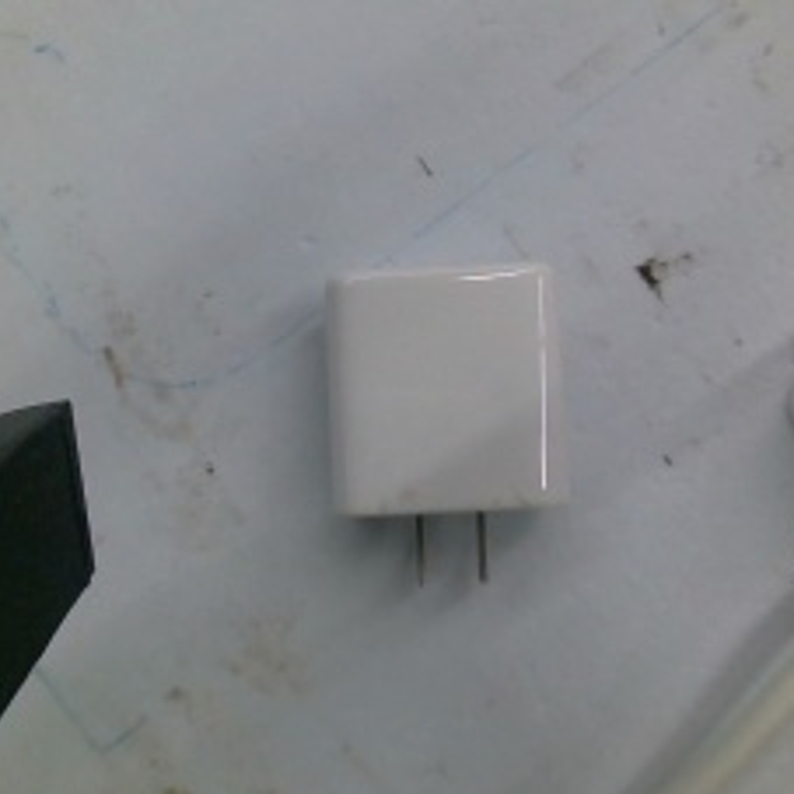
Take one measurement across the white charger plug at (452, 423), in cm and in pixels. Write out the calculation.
Real size ≈ 4.5 cm
Opposite edges: (329, 430), (556, 418)
Apparent size = √((556 - 329)² + (430 - 418)²) = 227 px
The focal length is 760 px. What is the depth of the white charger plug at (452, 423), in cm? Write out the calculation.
Distance = focal length × real size / apparent size = 760 × 4.5 / 227 = 15.1 cm
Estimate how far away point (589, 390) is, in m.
0.17
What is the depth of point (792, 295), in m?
0.17
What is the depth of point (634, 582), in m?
0.17
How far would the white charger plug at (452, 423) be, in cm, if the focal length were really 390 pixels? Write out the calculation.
Distance = focal length × real size / apparent size = 390 × 4.5 / 227 = 7.7 cm
